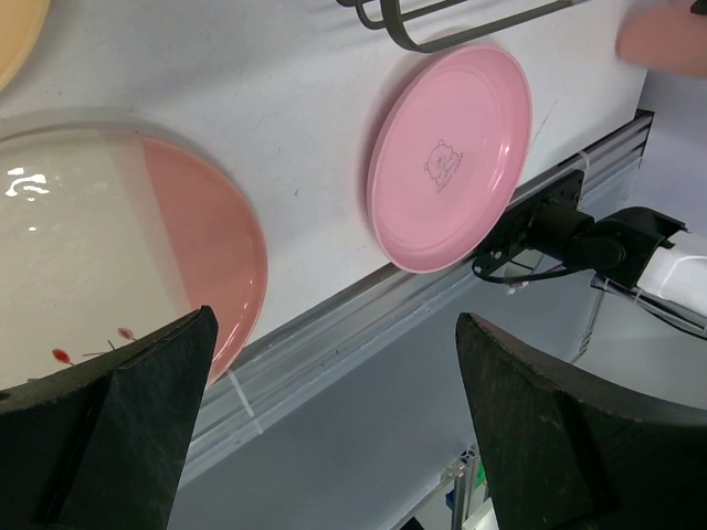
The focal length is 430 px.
Q1. How far is it, along the gripper's heading, from the fingertips to the cream-and-pink plate at <126, 234>? I need it in m.
A1. The along-axis distance from the fingertips to the cream-and-pink plate at <126, 234> works out to 0.091 m.

Q2. Does reaching the cream-and-pink plate at <126, 234> mean moving the hand left or right?
A2. In the photo, the cream-and-pink plate at <126, 234> is found to the left of the gripper.

Q3. For this image, determine the depth of the dish rack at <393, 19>. I need it in m.
A3. The dish rack sits 0.172 m from the camera.

Q4. Tell me if the dish rack is further right than the fingers. (yes/no)
A4. yes

Q5. Is the pink plate at <450, 151> located on the left relative to the gripper in this image? (yes/no)
A5. no

Q6. How far does the arm still need to advance before the fingertips are even with the pink plate at <450, 151>? I need it in m.
A6. Projected onto the approach axis, the distance from the fingertips to the pink plate at <450, 151> comes to 0.252 m.

